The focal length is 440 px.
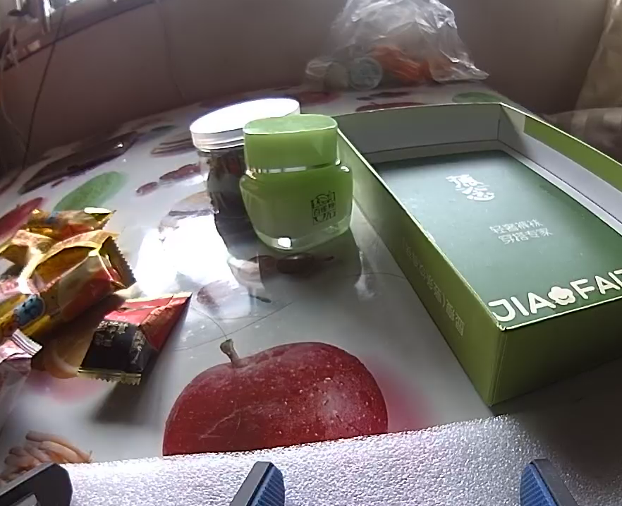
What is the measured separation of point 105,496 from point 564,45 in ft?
2.799

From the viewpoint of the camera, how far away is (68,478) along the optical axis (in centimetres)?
12.2

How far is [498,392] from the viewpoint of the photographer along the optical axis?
0.126 meters

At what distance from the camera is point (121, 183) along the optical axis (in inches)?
15.49

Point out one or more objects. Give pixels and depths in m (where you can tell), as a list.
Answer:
- clear plastic bag (394, 30)
- open green box (541, 243): 0.203 m
- white-lidded jar (235, 160)
- green jar (295, 193): 0.211 m

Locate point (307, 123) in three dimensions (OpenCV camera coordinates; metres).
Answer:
(-0.004, -0.067, 0.217)

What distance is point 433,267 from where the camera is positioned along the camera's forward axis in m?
0.158

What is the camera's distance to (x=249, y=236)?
254mm

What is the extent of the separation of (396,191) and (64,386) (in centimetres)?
21.7

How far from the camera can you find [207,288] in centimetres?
21.7

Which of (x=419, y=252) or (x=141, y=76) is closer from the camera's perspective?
(x=419, y=252)

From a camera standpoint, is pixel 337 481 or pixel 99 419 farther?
pixel 99 419

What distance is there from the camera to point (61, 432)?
155 millimetres

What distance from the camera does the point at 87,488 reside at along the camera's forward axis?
12.4 cm

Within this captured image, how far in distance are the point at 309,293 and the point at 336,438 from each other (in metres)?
0.079

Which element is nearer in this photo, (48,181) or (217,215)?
(217,215)

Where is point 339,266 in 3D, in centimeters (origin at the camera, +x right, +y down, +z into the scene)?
(1.4, 0.7, 21.4)

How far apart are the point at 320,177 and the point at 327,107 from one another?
1.041ft
